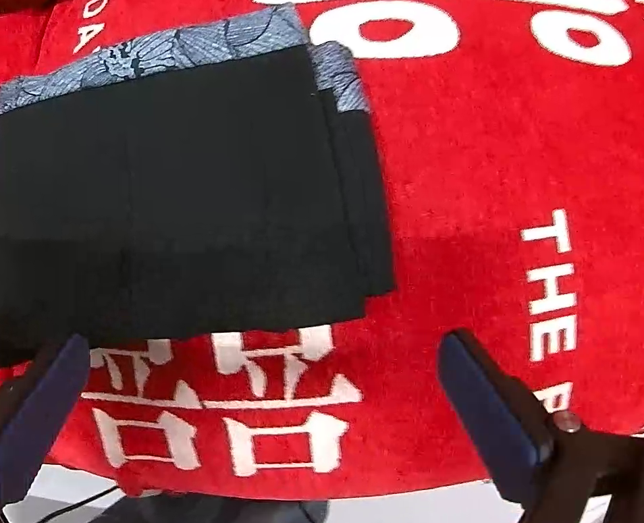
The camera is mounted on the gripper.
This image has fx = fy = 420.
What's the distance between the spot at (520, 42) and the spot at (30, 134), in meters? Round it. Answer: The 3D distance between the spot at (520, 42) and the spot at (30, 134) comes to 0.39m.
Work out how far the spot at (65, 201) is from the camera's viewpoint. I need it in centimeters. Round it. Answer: The z-distance from the camera to the spot at (65, 201) is 21cm.
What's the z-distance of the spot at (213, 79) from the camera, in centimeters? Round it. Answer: Measured from the camera, the spot at (213, 79) is 22cm away.
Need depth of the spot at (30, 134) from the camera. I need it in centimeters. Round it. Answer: The spot at (30, 134) lies at roughly 22cm from the camera.
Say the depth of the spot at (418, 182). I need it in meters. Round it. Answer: The range from the camera to the spot at (418, 182) is 0.28m.
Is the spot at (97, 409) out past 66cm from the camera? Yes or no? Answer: No
